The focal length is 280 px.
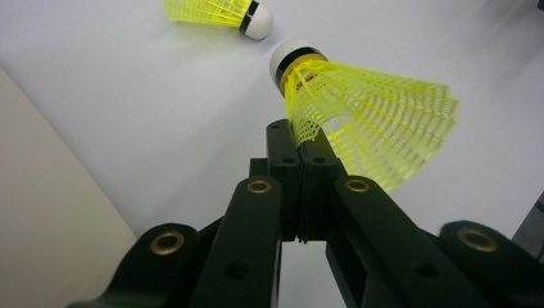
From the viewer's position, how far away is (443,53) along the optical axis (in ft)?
0.817

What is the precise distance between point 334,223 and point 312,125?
37mm

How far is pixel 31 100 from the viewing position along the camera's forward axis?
214mm

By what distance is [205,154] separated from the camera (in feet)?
0.686

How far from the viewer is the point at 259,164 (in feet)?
0.324

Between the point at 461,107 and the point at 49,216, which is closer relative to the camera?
the point at 49,216

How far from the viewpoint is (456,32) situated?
257mm

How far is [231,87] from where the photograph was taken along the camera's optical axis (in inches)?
8.95

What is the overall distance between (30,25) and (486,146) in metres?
0.392

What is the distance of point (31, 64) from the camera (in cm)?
22.3

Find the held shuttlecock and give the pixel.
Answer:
[368,121]

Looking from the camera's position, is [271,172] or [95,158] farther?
[95,158]

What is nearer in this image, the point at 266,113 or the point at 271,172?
the point at 271,172

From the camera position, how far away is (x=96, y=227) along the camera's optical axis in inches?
7.43

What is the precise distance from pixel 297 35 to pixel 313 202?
7.92 inches

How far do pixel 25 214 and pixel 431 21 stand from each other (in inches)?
14.42

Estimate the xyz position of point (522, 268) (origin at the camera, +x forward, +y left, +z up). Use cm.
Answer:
(5.2, -4.7, -2.2)

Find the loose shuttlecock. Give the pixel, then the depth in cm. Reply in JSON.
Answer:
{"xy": [221, 13], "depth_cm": 21.7}

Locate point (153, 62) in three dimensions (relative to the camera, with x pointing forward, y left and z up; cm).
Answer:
(23.0, 9.9, 7.6)
